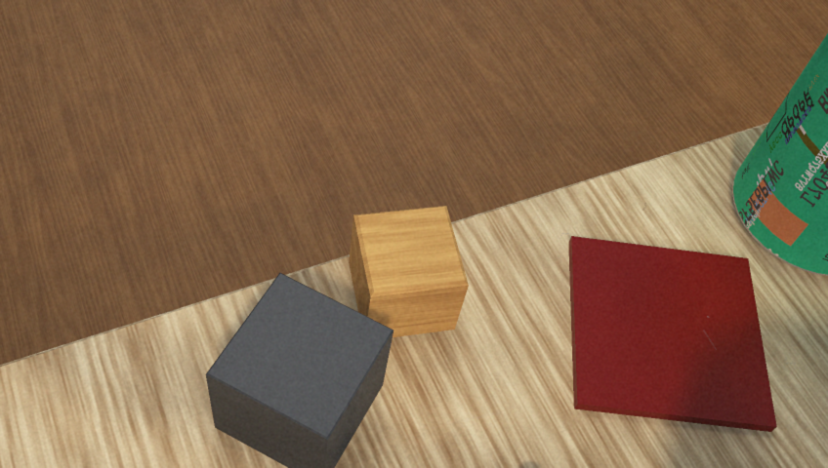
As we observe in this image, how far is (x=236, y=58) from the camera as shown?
158.2 centimetres

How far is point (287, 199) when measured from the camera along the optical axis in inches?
55.93

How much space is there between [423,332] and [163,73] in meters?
1.33

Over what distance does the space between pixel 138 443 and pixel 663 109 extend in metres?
1.48

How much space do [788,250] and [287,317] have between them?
0.20 metres

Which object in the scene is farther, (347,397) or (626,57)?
(626,57)

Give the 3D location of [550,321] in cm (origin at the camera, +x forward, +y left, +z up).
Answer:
(33.2, -5.0, -3.2)

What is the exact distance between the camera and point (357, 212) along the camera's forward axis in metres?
1.42

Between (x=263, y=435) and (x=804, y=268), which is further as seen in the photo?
(x=804, y=268)

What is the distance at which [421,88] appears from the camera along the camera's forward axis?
1592 millimetres

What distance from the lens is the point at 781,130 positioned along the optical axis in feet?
1.10

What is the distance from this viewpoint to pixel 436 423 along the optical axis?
11.97 inches

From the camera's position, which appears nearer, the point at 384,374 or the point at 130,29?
the point at 384,374

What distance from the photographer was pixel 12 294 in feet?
4.17

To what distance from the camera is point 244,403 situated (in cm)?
26.4

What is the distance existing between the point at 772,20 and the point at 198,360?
1767mm

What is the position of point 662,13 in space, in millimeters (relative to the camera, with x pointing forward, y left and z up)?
(1785, -494, 440)
